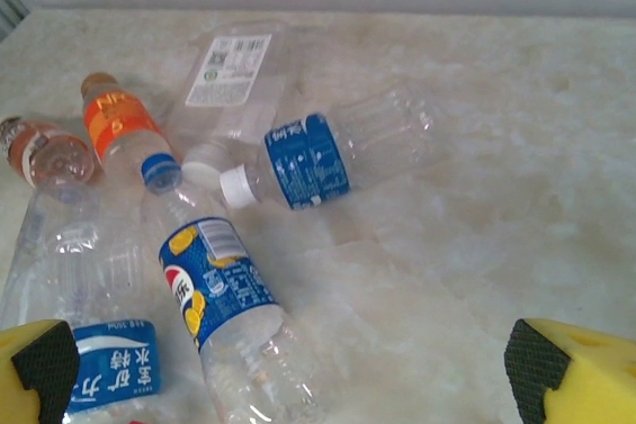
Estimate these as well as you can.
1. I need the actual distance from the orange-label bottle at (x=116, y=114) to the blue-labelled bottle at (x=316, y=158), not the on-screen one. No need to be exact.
around 192 millimetres
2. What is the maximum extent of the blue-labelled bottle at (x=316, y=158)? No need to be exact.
around 159 millimetres
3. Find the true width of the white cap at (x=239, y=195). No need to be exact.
around 21 millimetres
